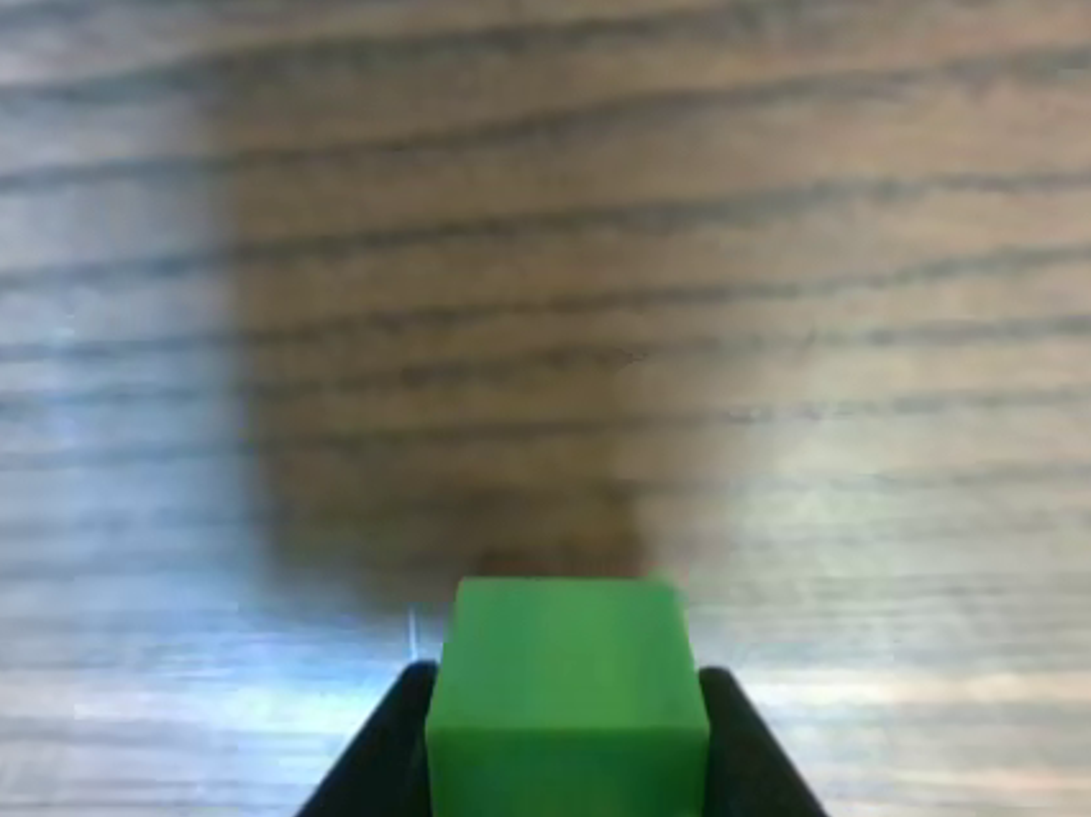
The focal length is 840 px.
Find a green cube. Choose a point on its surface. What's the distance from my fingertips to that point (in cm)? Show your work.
Where the fingertips would meet: at (564, 715), depth ≈ 9.9 cm
Green cube: at (569, 718), depth ≈ 8.0 cm
Ahead = object depth − fingertip depth = 8.0 − 9.9 = -1.9 cm
Right of the fingertips ≈ 0.0 cm
Down from the fingertips ≈ -0.5 cm
Total distance = √(ahead² + right² + down²) = √((-1.9)² + 0.0² + (-0.5)²) = 2.0 cm
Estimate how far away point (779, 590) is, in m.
0.12
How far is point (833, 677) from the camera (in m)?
0.13
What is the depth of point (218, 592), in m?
0.12
